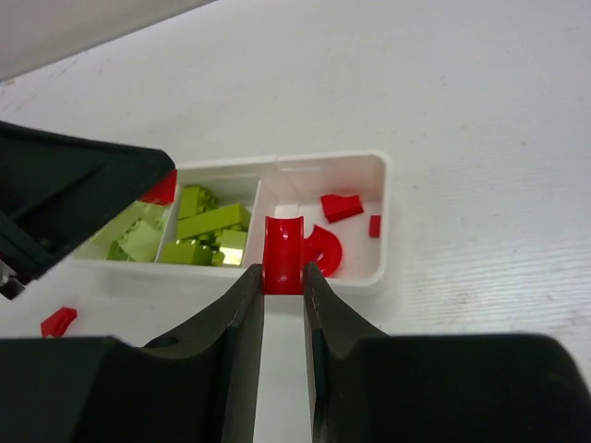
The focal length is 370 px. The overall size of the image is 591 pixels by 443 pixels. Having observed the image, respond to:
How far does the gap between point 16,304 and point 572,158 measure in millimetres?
570

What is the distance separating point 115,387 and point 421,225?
0.279 metres

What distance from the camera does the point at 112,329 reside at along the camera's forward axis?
0.355 meters

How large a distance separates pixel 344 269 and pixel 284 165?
96 mm

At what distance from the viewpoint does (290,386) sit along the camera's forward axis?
275mm

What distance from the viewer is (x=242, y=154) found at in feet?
1.257

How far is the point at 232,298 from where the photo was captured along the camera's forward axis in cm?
10.4

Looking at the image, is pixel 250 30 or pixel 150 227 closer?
pixel 150 227

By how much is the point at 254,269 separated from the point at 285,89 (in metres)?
0.311

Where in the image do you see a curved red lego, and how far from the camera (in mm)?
[283,242], 146 mm

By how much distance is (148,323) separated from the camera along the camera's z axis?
343 millimetres

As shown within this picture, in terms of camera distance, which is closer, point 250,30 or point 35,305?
point 35,305

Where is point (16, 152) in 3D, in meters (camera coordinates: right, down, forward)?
(-0.118, -0.030, 0.151)

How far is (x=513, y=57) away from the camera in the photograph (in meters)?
0.316

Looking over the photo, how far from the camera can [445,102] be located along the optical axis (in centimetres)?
32.2

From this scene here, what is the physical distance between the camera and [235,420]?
71 mm

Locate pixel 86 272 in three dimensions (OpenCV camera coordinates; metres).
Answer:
(-0.232, 0.053, 0.398)
